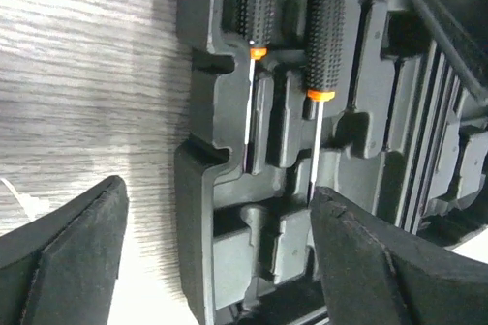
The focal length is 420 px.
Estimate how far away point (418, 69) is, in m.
0.221
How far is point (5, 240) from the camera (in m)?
0.089
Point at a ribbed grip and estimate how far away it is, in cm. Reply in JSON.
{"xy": [324, 41], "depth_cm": 16.6}
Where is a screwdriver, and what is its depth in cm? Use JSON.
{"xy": [327, 14], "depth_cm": 16.3}
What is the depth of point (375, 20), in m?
0.188
